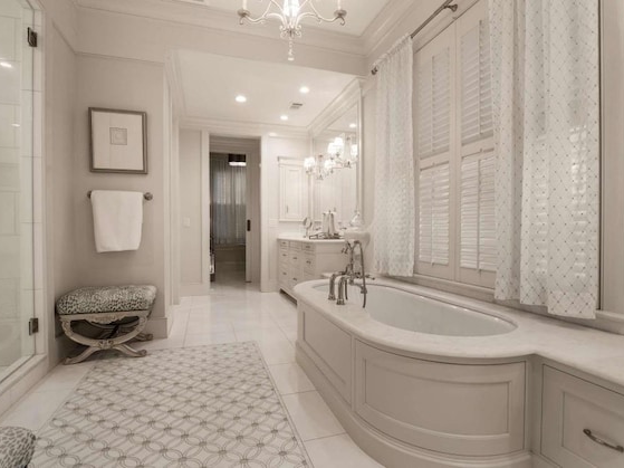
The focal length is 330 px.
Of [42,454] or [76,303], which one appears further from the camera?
[76,303]

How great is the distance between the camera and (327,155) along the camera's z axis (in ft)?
15.8

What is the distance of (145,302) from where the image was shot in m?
2.44

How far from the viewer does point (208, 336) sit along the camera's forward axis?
302 centimetres

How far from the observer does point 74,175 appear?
8.89 ft

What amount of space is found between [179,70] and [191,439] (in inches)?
133

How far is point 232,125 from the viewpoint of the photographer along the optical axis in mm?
5055

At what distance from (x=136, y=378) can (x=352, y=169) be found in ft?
10.3

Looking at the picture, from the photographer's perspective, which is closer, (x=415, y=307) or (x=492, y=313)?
(x=492, y=313)

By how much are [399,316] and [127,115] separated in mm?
2835

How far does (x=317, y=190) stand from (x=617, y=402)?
4392 millimetres

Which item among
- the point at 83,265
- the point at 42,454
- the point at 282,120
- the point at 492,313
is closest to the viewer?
the point at 42,454

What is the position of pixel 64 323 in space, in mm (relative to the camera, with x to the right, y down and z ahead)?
(-1771, 637, 2302)

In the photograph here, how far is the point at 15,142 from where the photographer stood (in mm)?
2093

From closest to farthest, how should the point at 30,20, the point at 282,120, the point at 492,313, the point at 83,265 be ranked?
the point at 492,313 → the point at 30,20 → the point at 83,265 → the point at 282,120

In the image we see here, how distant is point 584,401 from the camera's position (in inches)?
43.9

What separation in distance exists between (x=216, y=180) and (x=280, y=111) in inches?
138

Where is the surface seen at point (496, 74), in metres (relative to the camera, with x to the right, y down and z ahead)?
(1.09, -0.94, 1.95)

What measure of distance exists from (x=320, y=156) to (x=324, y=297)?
10.7 ft

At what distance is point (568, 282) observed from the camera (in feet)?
5.02

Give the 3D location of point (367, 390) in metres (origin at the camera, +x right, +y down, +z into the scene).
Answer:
(0.25, 0.70, 1.47)

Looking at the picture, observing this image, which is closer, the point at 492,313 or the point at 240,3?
the point at 492,313

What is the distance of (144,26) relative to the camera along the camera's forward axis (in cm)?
287
